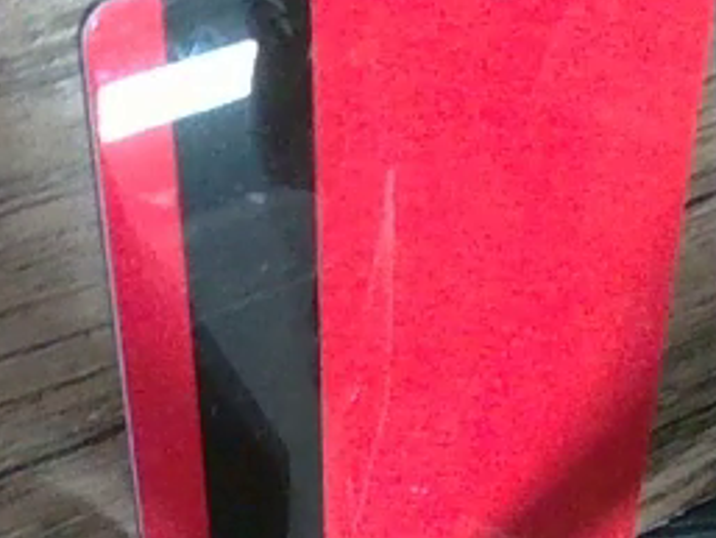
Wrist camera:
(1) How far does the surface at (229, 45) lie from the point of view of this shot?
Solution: 7.6 cm
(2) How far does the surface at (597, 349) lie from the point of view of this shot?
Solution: 10.8 cm
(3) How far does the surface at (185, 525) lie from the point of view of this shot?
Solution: 9.3 cm
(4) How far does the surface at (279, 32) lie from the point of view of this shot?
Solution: 7.7 cm
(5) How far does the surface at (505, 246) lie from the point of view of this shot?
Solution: 9.6 cm
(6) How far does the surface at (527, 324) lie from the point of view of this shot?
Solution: 10.2 cm
